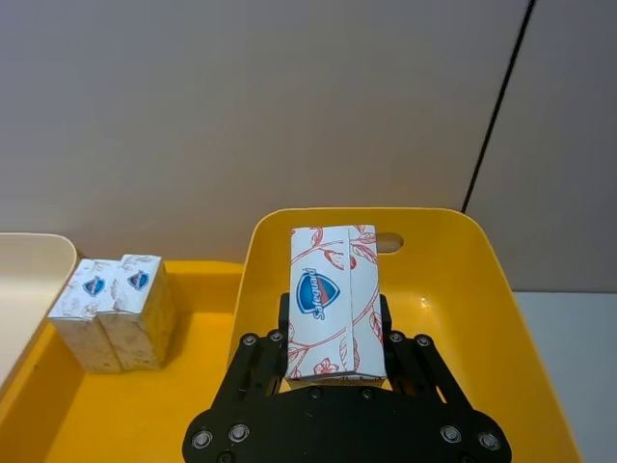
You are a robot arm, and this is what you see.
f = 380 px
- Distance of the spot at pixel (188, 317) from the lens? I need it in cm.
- Approximately 40.3 cm
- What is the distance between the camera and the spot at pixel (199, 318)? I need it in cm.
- Approximately 40.2 cm
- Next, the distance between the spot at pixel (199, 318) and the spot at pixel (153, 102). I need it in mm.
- Approximately 223 mm
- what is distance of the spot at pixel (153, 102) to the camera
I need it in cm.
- Approximately 28.7 cm
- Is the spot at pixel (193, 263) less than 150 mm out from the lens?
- No
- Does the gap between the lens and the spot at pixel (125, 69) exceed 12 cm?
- Yes
